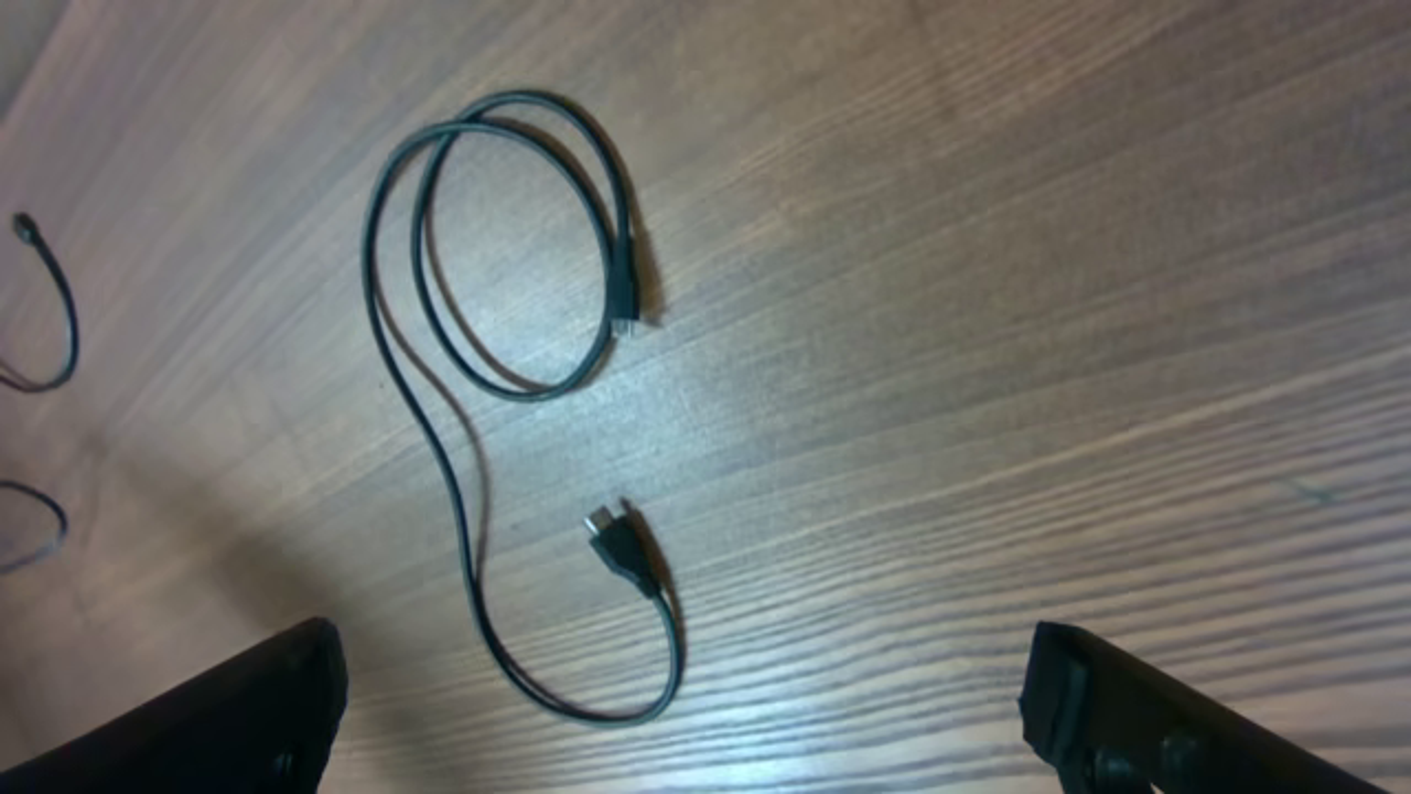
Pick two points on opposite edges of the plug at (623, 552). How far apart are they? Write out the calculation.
Physical size ≈ 5.2 cm
Opposite edges: (595, 510), (652, 596)
Size in pixels = √((652 − 595)² + (596 − 510)²) = 103 px
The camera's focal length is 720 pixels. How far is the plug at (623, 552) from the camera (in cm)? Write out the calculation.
Depth = focal length × physical size / size in pixels = 720 × 5.2 / 103 = 36.3 cm
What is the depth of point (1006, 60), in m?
0.248
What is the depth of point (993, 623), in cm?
28.9
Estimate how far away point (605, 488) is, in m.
0.361
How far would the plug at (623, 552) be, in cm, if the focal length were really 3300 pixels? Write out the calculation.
Depth = focal length × physical size / size in pixels = 3300 × 5.2 / 103 = 166.6 cm
